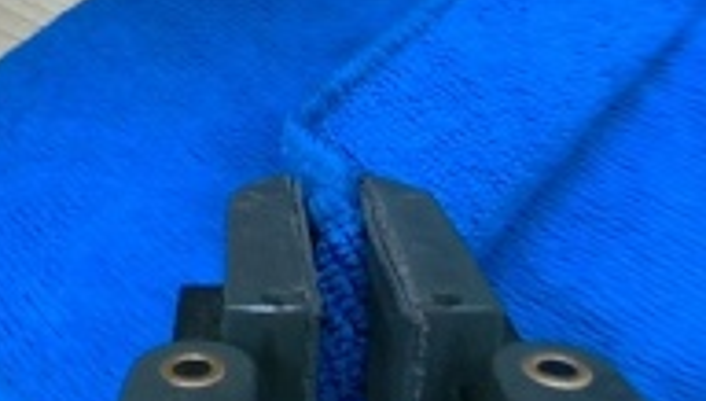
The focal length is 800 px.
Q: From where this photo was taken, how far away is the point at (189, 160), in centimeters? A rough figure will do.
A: 15
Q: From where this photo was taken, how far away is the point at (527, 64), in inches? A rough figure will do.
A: 6
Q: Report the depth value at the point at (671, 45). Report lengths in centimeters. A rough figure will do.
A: 17
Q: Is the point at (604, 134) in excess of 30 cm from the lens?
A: nope
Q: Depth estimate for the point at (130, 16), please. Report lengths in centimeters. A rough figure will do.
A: 18
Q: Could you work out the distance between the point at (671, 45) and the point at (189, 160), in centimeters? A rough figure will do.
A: 10
